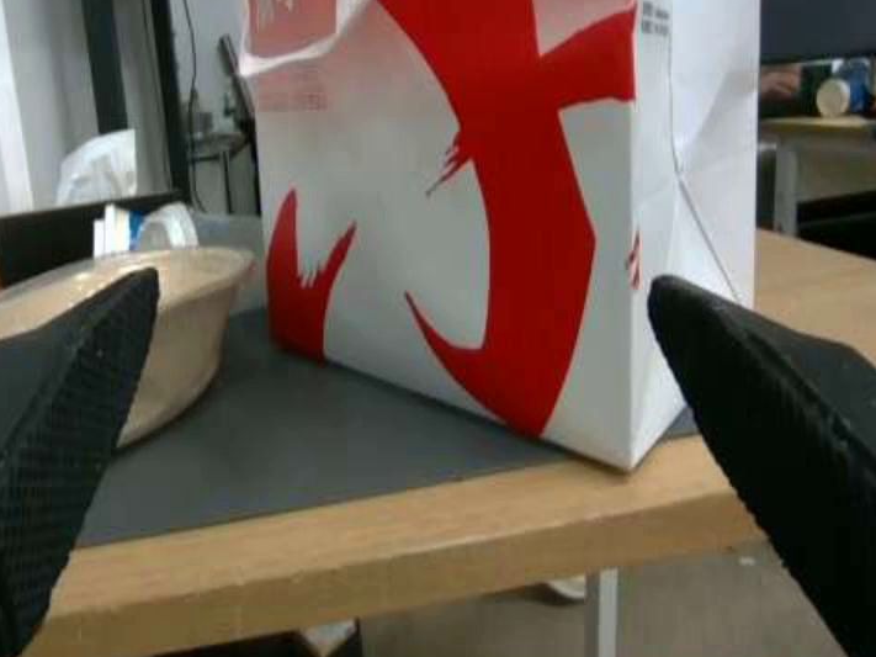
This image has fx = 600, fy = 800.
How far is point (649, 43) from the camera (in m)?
0.233
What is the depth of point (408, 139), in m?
0.313
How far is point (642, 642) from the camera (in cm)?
120.1
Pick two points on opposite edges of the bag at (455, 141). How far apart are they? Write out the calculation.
Real size: about 30.0 cm
Opposite edges: (259, 141), (754, 141)
Size in the image = 754 - 259 = 495 px
